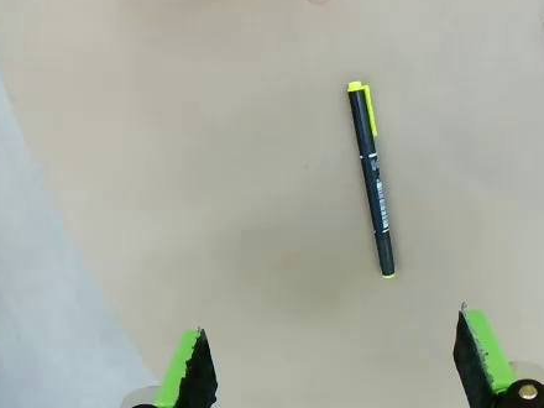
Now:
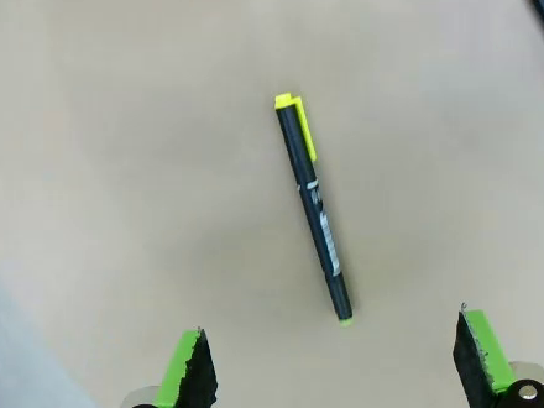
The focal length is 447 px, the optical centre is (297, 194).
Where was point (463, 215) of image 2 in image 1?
[490, 192]
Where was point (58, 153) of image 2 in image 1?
[151, 117]
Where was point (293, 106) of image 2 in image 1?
[362, 91]
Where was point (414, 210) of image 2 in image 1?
[451, 185]
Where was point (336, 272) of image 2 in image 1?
[386, 230]
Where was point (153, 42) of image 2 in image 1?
[251, 31]
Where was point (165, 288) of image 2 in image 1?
[233, 242]
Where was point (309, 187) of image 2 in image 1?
[370, 157]
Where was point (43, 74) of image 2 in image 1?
[146, 48]
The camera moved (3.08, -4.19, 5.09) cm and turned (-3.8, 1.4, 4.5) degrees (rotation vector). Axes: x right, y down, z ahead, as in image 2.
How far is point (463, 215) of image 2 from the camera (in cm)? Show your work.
Same point in image 1: (490, 192)
Lens distortion: too large to triangulate
Estimated depth ≈ 23.6 cm
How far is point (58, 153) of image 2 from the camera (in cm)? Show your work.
Same point in image 1: (151, 117)
Lens distortion: too large to triangulate
Estimated depth ≈ 25.0 cm
